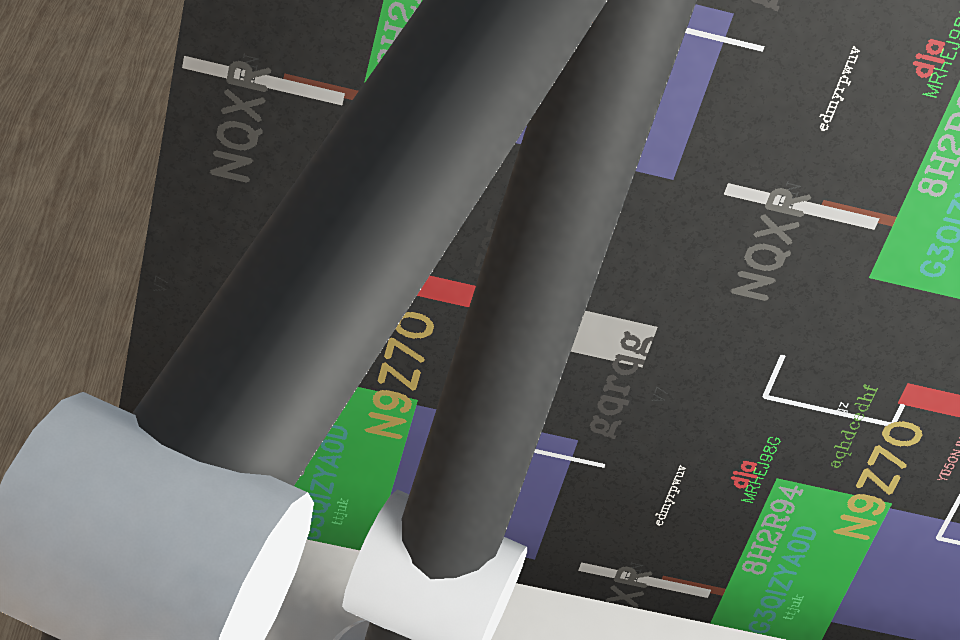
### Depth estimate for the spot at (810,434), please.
48.8 in

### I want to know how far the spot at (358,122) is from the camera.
24.3 in

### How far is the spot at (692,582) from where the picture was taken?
52.2 in

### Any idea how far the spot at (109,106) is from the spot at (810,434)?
80.1 in

